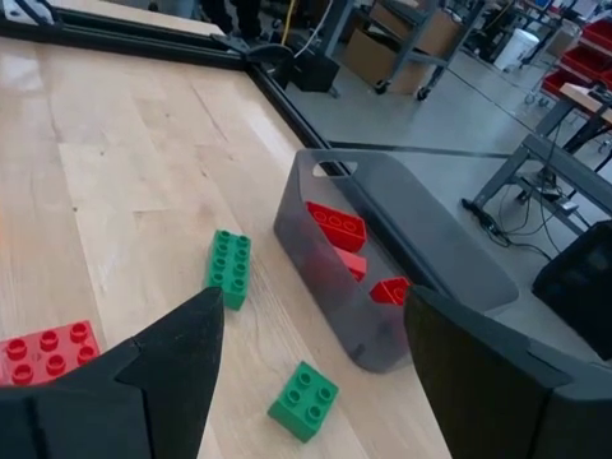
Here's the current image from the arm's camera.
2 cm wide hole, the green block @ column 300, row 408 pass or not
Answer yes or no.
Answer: no
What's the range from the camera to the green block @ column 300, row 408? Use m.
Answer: about 0.261 m
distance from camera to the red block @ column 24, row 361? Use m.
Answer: about 0.223 m
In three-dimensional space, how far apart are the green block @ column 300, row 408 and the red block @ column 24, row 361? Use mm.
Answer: about 162 mm
